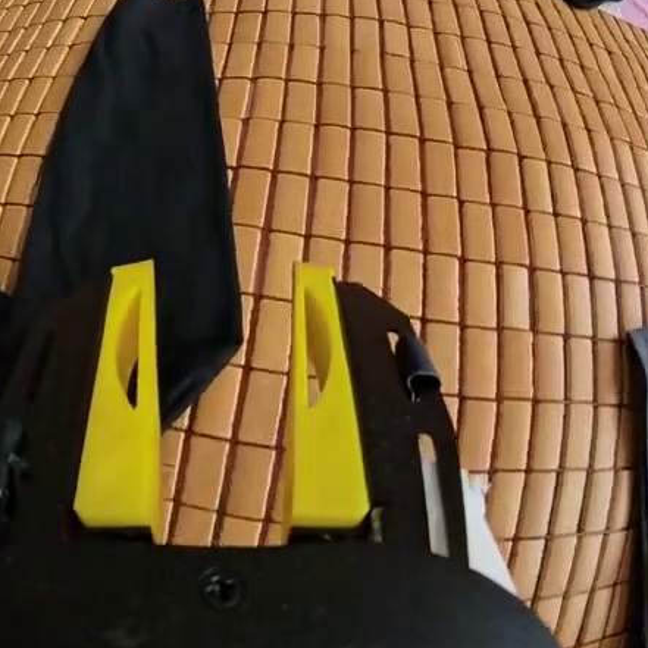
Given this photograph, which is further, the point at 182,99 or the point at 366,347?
the point at 182,99

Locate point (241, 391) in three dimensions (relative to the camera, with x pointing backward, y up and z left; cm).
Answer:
(-22.0, -3.7, 4.3)

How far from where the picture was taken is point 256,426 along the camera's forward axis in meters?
0.218

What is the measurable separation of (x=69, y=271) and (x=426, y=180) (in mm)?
237

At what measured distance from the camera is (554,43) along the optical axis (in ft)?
1.009

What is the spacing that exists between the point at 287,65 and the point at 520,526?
0.344m

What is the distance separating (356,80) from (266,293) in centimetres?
17.4

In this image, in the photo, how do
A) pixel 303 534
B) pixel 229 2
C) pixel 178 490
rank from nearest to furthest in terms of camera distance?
pixel 303 534, pixel 178 490, pixel 229 2

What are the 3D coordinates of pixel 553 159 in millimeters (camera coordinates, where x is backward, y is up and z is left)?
(-276, 113, -178)

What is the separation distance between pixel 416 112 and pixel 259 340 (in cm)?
19.4

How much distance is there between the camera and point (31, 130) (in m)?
0.233

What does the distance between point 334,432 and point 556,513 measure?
23.3cm

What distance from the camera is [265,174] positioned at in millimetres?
247

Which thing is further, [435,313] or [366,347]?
[435,313]

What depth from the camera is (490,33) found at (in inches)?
11.75

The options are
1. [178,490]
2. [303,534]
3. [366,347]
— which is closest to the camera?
[303,534]

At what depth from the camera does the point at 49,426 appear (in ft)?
0.209

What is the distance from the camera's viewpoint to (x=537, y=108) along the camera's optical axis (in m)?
0.285

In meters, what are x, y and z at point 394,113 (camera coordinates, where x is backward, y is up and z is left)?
(-0.267, 0.144, -0.055)

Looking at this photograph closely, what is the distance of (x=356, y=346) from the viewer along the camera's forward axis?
3.60 inches

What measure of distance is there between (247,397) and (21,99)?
0.298 metres

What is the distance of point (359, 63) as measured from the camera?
27.4 cm

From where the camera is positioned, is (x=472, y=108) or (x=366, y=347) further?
(x=472, y=108)
